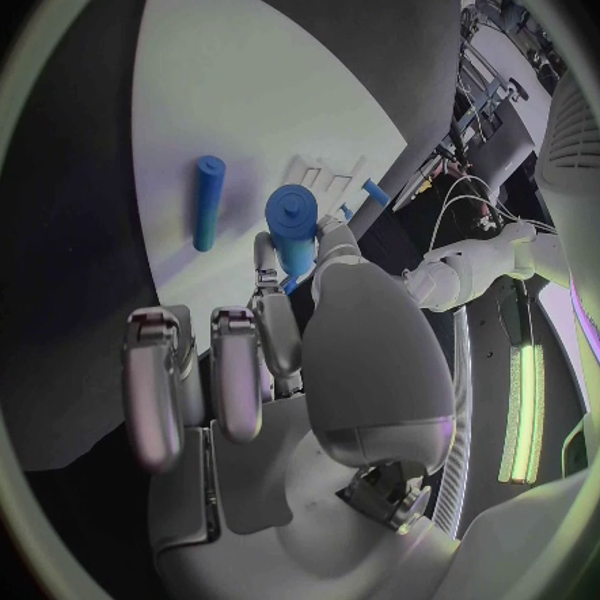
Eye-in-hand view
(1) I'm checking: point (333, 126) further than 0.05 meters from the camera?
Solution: yep
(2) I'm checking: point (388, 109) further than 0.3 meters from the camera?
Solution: nope
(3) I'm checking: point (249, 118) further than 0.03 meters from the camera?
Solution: yep
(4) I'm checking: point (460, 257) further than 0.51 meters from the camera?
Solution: nope
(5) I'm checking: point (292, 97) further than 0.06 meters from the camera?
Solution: yep
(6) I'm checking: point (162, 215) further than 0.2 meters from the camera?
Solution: nope
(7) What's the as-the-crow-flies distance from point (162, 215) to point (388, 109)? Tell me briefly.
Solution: I'd say 0.219 meters.
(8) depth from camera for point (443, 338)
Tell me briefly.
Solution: Somewhere near 1.981 meters.
